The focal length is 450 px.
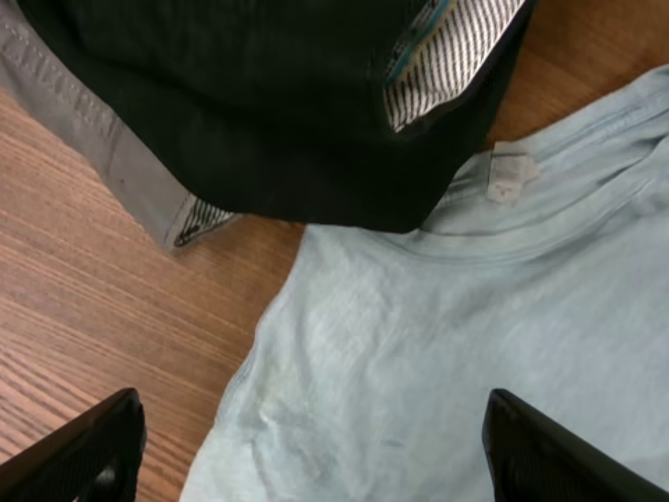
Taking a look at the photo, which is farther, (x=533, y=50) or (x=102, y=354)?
(x=533, y=50)

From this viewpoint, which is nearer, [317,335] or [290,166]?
[290,166]

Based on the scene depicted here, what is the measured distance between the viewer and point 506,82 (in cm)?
14.9

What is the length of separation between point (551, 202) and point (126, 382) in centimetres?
23.6

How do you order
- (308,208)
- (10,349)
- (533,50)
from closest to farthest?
(308,208), (10,349), (533,50)

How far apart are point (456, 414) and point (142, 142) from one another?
0.200m

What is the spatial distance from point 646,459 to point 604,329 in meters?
0.080

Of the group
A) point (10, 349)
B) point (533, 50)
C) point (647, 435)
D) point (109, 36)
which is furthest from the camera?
point (647, 435)

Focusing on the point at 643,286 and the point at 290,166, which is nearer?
the point at 290,166

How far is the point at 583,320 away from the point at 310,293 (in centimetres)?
14.9

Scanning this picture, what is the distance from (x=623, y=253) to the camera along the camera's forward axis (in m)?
0.250

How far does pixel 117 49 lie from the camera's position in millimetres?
126

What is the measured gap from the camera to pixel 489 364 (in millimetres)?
242

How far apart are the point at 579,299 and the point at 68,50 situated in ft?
0.839

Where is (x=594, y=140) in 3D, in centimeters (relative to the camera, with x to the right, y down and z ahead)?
(13.8, -5.9, 24.3)

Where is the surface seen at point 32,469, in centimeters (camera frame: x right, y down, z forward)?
(-4.2, 3.0, 6.0)

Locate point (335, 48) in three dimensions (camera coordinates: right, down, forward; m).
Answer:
(0.000, -0.045, 0.100)

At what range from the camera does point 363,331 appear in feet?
0.760

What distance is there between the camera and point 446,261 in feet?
0.774

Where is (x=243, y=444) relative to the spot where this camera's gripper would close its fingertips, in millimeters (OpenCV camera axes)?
(-42, 64, 132)

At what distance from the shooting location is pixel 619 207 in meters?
0.248

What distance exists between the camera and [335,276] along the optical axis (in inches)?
8.99

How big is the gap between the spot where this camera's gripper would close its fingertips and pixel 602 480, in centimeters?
5.3

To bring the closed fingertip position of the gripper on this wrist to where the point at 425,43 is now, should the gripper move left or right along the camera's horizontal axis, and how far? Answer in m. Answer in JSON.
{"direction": "right", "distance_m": 0.029}

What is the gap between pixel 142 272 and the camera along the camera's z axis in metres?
0.216

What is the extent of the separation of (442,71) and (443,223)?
0.392 ft

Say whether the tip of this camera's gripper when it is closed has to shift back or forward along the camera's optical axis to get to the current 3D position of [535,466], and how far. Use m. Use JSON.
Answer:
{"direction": "back", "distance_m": 0.019}
